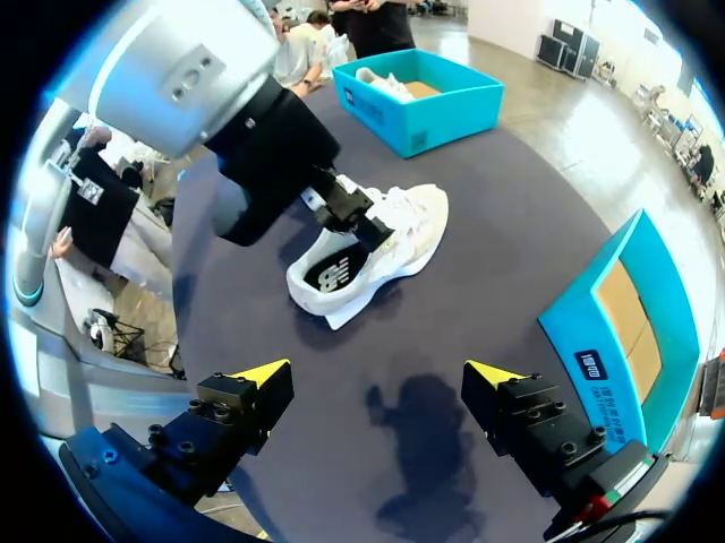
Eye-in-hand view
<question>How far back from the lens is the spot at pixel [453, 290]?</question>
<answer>Approximately 35.8 centimeters.</answer>
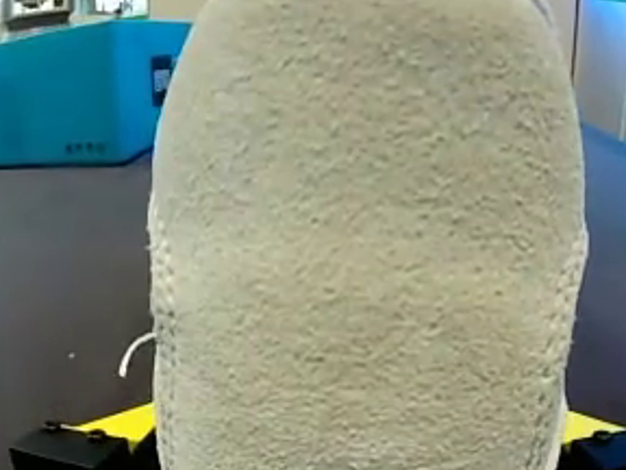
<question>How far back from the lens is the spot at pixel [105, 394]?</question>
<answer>Approximately 14.8 centimeters.</answer>
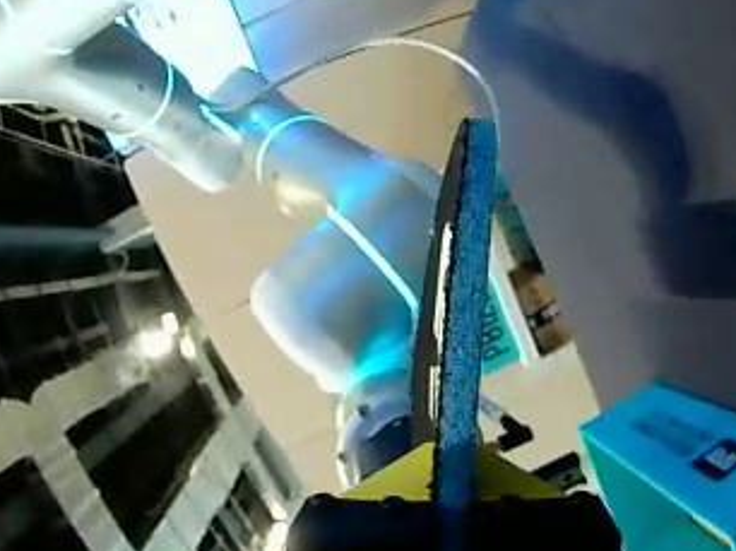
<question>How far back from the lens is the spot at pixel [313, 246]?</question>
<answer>Approximately 37.2 centimeters.</answer>
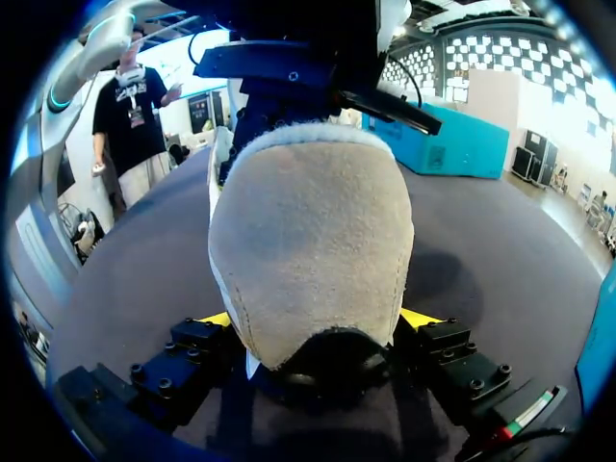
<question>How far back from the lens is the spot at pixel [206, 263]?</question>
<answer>Approximately 17.8 centimeters.</answer>
